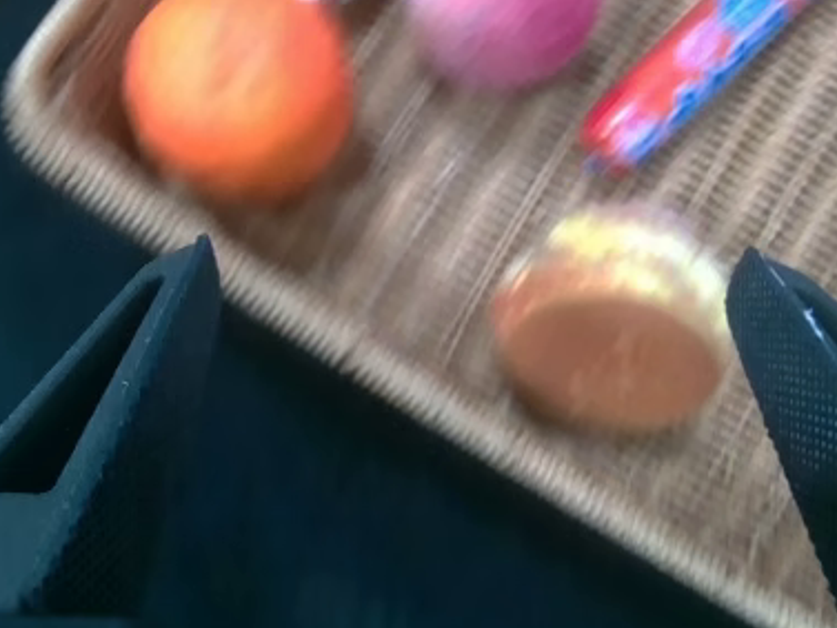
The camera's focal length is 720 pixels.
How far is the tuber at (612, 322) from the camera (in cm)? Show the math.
True span: about 7.5 cm
Edges: (539, 249), (702, 412)
Span in pixels = sqrt((702 - 539)^2 + (412 - 249)^2) = 231 px
Depth = focal length * true span / span in pixels = 720 * 7.5 / 231 = 23.4 cm
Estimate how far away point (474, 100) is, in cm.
28.8
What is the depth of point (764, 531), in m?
0.275
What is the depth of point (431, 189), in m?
0.284
